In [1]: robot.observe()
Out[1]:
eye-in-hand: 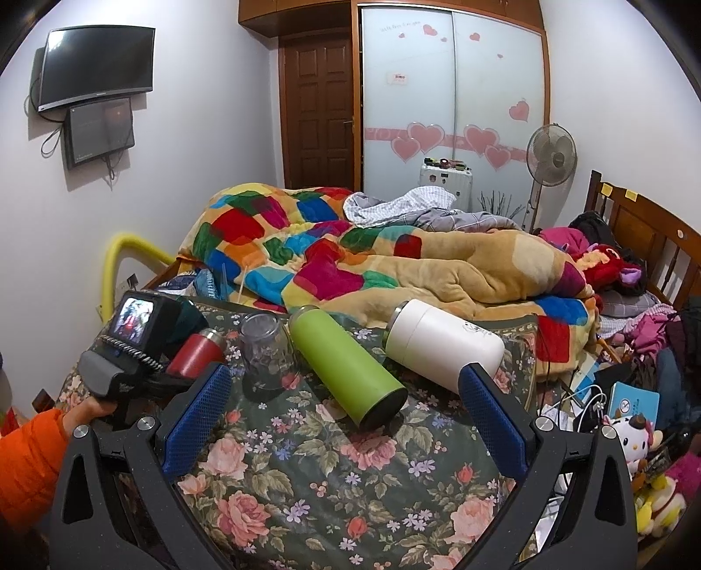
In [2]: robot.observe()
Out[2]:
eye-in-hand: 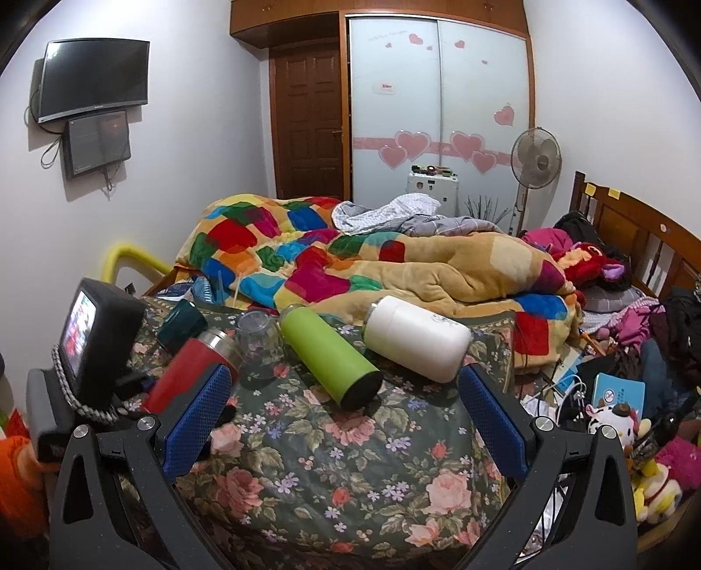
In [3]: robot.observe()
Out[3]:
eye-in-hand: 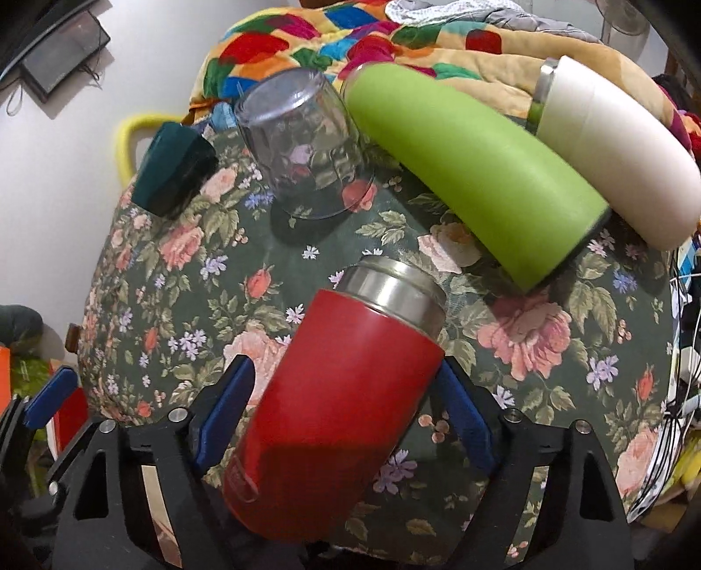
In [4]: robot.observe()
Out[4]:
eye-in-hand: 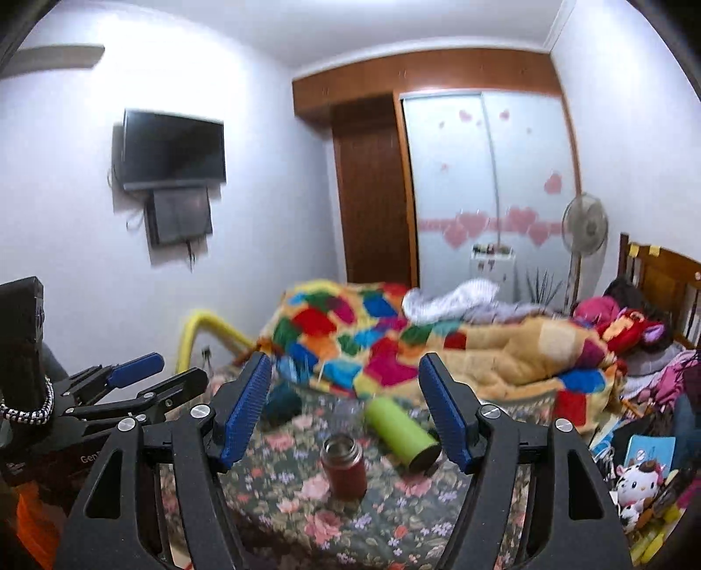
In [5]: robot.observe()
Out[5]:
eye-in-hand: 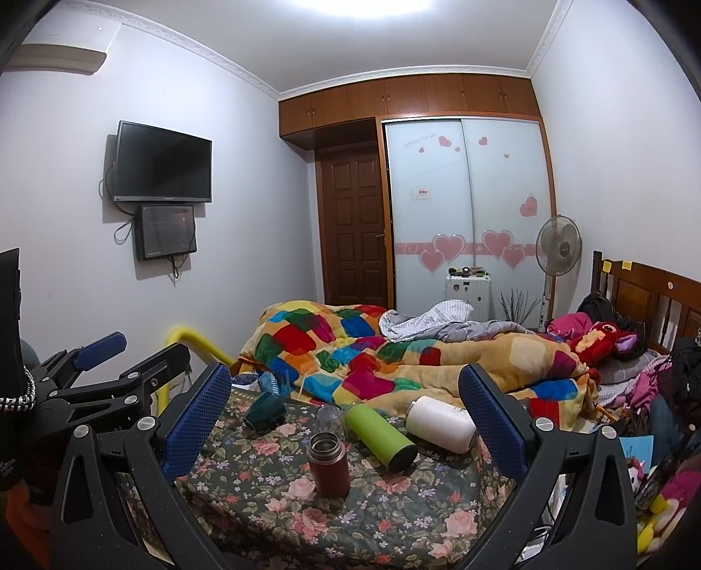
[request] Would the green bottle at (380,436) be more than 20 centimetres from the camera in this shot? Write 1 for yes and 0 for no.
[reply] 1
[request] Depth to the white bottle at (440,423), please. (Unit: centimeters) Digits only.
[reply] 42.8
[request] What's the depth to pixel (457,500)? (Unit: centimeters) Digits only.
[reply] 31.2
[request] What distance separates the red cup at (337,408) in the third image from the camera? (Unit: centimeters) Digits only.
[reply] 8.5
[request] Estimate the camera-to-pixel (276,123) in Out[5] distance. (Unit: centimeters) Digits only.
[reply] 235.4
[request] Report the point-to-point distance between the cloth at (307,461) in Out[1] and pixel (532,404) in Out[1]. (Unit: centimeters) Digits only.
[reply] 39.0
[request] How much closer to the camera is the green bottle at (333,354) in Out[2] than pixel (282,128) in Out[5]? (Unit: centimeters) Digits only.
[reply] 207.5
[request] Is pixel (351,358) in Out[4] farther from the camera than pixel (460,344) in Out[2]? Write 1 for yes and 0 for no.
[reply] 1
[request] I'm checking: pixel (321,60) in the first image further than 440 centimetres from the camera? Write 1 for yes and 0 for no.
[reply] 0
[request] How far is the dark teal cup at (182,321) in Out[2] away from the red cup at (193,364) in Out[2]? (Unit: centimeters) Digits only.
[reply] 24.3
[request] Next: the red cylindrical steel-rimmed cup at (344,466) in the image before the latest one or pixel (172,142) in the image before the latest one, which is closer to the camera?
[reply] red cylindrical steel-rimmed cup at (344,466) in the image before the latest one
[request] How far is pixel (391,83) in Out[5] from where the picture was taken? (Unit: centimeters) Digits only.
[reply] 195.7
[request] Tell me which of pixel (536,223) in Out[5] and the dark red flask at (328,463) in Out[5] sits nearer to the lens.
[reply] dark red flask at (328,463) in Out[5]
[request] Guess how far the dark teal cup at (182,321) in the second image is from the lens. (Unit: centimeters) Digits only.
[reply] 39.6
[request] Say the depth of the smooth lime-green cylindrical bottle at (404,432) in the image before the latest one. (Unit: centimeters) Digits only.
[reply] 40.3
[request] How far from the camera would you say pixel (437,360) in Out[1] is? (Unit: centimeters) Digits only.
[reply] 28.1
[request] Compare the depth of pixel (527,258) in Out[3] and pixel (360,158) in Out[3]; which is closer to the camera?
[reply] pixel (527,258) in Out[3]
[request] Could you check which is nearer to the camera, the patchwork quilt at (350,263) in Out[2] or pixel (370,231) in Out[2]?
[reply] patchwork quilt at (350,263) in Out[2]
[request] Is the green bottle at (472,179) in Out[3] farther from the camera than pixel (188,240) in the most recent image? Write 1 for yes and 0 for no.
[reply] 0
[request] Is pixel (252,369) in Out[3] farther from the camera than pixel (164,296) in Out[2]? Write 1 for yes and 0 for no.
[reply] 0
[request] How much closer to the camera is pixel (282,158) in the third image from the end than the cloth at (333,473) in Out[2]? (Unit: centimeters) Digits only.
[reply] 12.1
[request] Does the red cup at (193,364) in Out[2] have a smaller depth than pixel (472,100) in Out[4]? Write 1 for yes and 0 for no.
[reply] 1
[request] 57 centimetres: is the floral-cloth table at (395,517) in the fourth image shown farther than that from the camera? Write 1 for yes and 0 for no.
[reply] 0
